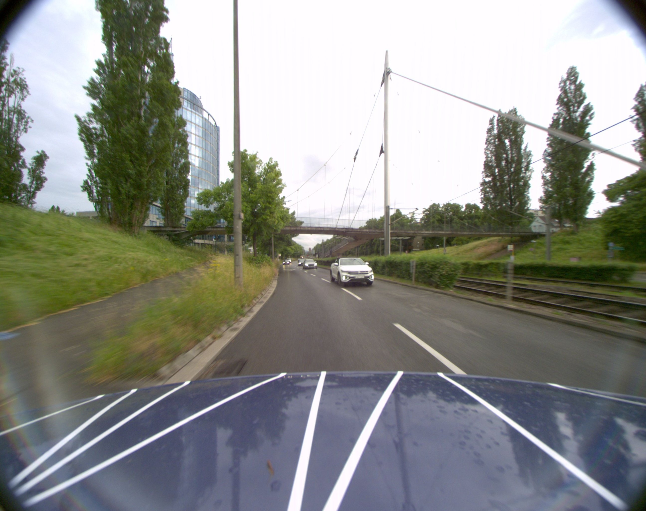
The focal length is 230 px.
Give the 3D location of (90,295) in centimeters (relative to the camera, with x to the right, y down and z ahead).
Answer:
(-660, 105, 639)

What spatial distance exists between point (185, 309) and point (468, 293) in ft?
39.0

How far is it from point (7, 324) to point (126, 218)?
15.9m

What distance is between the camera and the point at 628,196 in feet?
88.1

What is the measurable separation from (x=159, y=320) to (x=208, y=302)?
1.52 meters

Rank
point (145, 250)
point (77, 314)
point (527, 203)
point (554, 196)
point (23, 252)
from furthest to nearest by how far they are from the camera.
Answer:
point (527, 203)
point (554, 196)
point (145, 250)
point (23, 252)
point (77, 314)

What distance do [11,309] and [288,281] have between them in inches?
493

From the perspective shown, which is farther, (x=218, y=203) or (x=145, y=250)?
(x=218, y=203)

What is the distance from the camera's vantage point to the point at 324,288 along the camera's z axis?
39.5 feet

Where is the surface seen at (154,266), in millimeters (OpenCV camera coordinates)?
(-8225, 403, 10985)

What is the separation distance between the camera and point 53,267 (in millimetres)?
7409

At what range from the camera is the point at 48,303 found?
204 inches

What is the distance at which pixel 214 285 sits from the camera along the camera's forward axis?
7.39 m

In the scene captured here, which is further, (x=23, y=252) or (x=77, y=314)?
(x=23, y=252)

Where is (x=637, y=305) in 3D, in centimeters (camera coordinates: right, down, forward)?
(946, 141, 685)

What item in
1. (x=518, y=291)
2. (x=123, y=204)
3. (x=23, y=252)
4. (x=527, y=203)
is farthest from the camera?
(x=527, y=203)

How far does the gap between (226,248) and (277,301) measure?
162 feet

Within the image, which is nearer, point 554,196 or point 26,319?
point 26,319

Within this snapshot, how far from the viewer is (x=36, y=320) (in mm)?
4872

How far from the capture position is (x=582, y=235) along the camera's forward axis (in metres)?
34.6

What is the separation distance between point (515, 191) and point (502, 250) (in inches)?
571

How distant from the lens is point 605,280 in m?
12.9

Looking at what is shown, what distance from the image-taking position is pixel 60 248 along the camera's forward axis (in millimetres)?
9258
